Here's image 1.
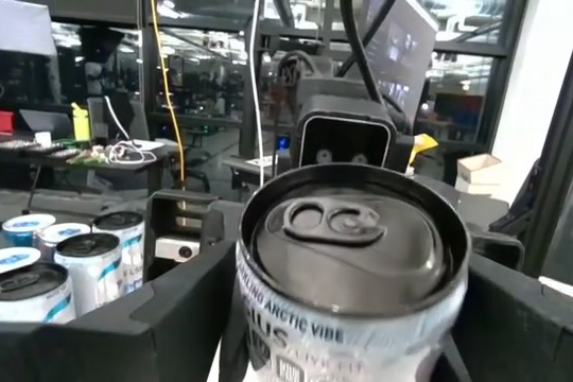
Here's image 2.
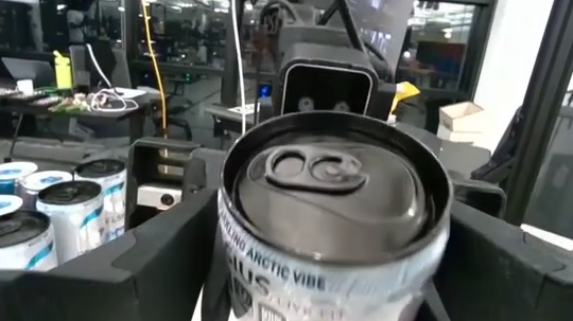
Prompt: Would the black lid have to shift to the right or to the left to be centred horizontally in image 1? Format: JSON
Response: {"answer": "right"}

